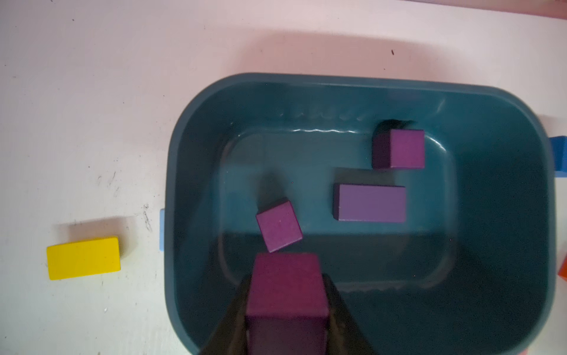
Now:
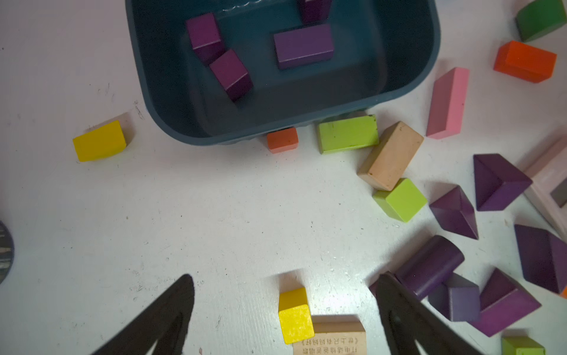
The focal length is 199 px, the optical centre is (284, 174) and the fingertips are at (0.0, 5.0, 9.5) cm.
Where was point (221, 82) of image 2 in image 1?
[266, 241]
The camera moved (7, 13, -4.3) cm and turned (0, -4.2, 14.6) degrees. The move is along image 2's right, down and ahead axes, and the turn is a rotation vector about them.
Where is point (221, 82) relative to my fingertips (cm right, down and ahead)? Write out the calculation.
In image 1: (266, 241)
Lens distortion: small
With the camera's turn undone = (266, 241) rotated by (0, 4.2, -14.6) degrees = (298, 241)
Parallax in y = 241 - 82 = 159 px
Pixels from centre = 241 - 174 = 67 px
Depth = (focal length · move down - pixels from centre · move ahead) / parallax = (199 · 13 - 67 · (-4.3)) / 159 = (2587 - (-288.1)) / 159 = 2875.1 / 159 = 18.1 cm
Right of the camera ≈ -5.7 cm
Down from the camera ≈ -7.9 cm
From the fingertips = (right, down, depth) - fingertips = (-5.7, -7.9, 18.1) - (0.0, 5.0, 9.5) = (-5.7, -12.9, 8.6) cm
Between the fingers? no
